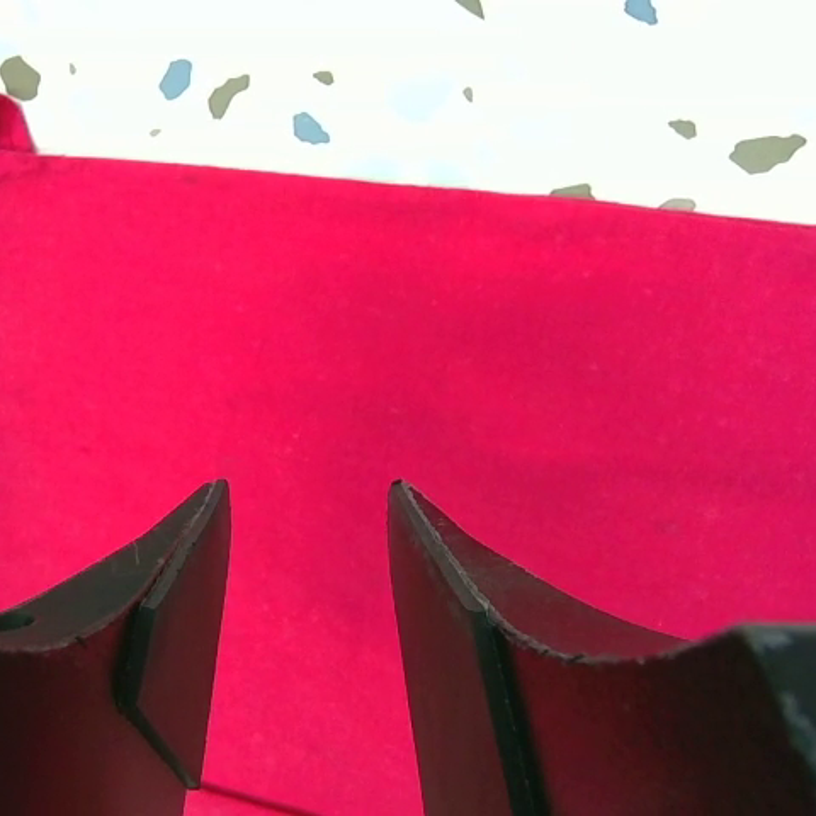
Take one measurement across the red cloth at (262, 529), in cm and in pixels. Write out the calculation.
Physical size ≈ 24.5 cm
Edge pixels: (207, 774), (342, 182)
Apparent size = √((342 - 207)² + (774 - 182)²) = 607 px
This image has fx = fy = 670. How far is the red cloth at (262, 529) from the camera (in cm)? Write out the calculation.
Distance from the camera = focal length × physical size / apparent size = 670 × 24.5 / 607 = 27.0 cm
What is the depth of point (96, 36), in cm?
25.5
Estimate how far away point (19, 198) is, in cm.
27.0
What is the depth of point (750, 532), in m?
0.209
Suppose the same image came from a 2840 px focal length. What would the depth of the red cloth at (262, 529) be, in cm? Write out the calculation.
Distance from the camera = focal length × physical size / apparent size = 2840 × 24.5 / 607 = 114.6 cm
